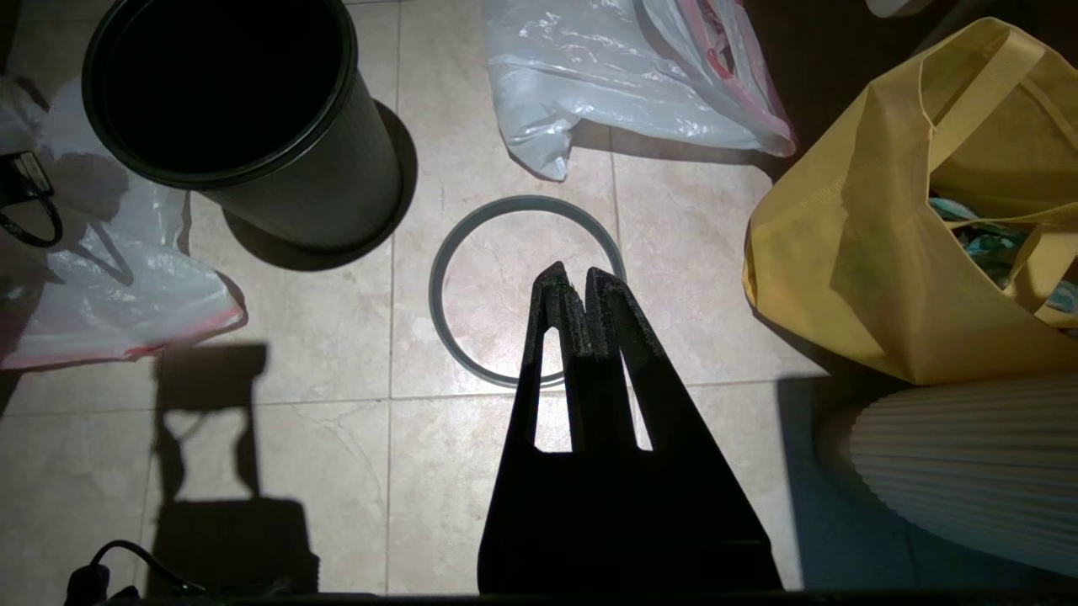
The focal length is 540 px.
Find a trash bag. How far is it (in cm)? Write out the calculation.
Location: (645, 66)
Opposite edges: (493, 93), (764, 64)
Size in pixels = √((764 - 493)² + (93 - 64)²) = 273 px
Real size ≈ 34.7 cm
Depth = focal length · real size / size in pixels = 540 · 34.7 / 273 = 68.6 cm
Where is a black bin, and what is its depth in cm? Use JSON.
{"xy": [233, 112], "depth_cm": 66.5}
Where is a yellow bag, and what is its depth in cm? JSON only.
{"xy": [862, 274], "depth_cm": 54.2}
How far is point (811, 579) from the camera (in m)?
0.621
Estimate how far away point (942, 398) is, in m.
0.473
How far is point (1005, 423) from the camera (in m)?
0.375
